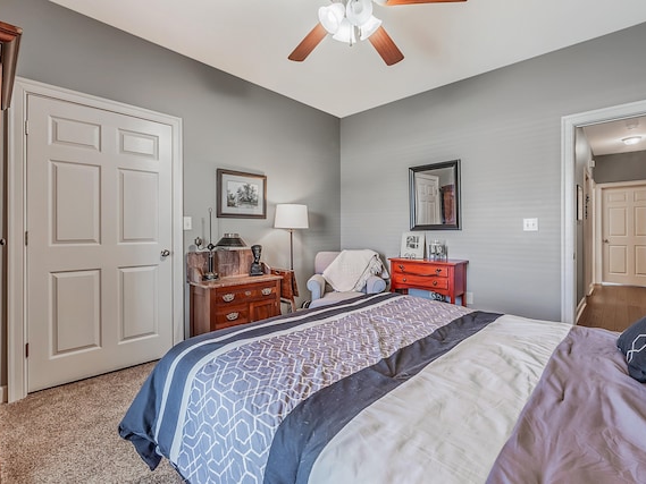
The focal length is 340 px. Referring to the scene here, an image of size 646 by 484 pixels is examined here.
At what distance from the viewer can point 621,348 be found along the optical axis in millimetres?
1241

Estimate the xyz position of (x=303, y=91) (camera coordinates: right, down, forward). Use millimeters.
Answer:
(-209, -1670, 3715)

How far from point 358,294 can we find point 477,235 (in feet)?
4.44

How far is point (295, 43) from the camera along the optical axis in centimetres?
278

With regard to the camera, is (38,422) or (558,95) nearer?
(38,422)

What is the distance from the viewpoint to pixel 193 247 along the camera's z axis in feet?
10.2

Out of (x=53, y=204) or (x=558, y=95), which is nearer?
(x=53, y=204)

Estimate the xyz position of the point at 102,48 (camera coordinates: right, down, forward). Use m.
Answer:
(-1.66, -1.47, 2.58)

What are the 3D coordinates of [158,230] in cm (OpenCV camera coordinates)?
(-140, -10, 291)

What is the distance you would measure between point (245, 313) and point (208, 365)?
5.99 feet

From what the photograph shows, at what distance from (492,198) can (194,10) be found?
9.74 ft

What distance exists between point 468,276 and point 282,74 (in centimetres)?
278

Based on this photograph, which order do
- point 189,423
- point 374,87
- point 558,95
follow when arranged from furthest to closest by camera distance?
1. point 374,87
2. point 558,95
3. point 189,423

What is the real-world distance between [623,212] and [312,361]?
780 cm

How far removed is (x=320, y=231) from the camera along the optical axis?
14.2 ft

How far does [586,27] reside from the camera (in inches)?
99.4

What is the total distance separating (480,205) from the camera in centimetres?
334

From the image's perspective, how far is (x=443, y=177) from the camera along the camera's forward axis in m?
3.59

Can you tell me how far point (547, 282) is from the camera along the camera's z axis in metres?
2.92

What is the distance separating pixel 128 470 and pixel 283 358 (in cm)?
104

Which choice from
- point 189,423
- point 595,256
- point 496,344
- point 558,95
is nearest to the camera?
point 189,423

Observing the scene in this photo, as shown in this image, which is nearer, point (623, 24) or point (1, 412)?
point (1, 412)

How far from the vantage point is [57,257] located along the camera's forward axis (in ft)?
7.95
